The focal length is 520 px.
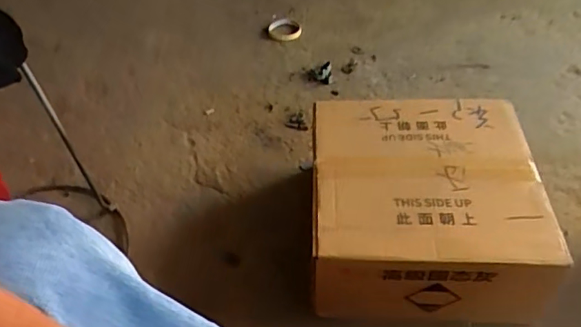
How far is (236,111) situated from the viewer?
112.6 cm

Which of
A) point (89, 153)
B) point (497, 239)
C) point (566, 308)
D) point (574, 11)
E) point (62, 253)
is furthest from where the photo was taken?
point (574, 11)

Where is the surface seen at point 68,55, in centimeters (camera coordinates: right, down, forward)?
(-63.2, -30.7, 145.1)

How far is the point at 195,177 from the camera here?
100.0 centimetres

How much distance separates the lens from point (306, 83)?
1.139m

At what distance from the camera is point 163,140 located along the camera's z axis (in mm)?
1088

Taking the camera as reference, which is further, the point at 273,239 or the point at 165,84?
the point at 165,84

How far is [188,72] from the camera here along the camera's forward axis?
1231 millimetres

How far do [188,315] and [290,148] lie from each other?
2.185 feet

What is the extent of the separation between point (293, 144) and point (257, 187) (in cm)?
13.1

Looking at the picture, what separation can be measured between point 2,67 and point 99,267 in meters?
0.377

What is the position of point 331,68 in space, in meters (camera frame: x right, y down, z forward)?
(0.091, -0.213, 1.152)

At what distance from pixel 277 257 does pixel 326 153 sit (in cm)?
19.9

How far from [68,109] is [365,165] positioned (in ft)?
2.413

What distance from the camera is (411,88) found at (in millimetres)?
1105

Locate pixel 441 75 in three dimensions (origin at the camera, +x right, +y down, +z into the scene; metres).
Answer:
(0.319, -0.187, 1.101)

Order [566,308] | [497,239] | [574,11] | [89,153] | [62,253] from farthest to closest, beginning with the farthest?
[574,11]
[89,153]
[566,308]
[497,239]
[62,253]

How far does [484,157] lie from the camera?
0.759 m

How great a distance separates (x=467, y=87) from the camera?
109.8 cm

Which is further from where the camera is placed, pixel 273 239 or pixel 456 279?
pixel 273 239

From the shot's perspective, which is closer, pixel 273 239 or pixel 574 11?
pixel 273 239

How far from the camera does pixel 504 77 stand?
110.0 cm

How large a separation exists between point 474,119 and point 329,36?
56.6 cm
